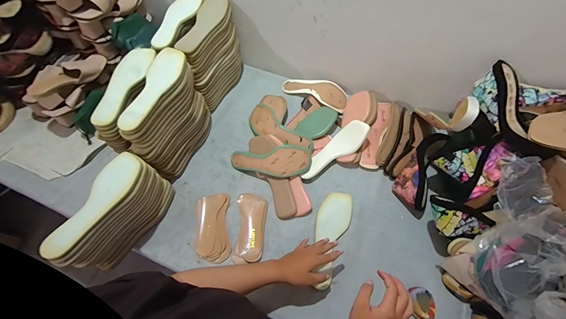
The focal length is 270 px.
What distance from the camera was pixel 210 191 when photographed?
2.465ft

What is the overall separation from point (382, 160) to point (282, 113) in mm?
334

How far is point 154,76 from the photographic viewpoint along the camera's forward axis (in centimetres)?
63.8

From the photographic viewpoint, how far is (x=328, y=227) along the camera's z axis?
683 millimetres

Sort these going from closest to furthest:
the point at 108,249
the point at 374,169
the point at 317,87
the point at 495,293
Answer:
the point at 495,293
the point at 108,249
the point at 374,169
the point at 317,87

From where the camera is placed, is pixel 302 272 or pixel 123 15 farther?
pixel 123 15

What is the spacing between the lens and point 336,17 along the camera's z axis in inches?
28.35

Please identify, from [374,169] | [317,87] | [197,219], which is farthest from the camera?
[317,87]

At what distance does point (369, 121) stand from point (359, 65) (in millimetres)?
180

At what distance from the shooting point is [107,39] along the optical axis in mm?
857

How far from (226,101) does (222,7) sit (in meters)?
0.28

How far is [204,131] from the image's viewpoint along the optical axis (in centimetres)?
81.6

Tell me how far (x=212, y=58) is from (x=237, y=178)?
36.1 cm

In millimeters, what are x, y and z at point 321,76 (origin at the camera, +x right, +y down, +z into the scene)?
(131, -277, 900)

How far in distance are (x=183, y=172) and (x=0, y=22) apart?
2.275 ft

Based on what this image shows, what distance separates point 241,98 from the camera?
3.034 feet

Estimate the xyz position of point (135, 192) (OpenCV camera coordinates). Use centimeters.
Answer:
(-31.4, 7.1, 57.2)

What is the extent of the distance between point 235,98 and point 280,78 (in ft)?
0.59

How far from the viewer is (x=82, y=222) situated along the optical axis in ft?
1.66

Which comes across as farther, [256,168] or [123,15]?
[123,15]

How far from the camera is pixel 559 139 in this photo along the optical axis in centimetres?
52.3

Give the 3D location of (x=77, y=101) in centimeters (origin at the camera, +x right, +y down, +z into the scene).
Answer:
(-61.4, -17.4, 80.2)

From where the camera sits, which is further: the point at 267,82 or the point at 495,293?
the point at 267,82
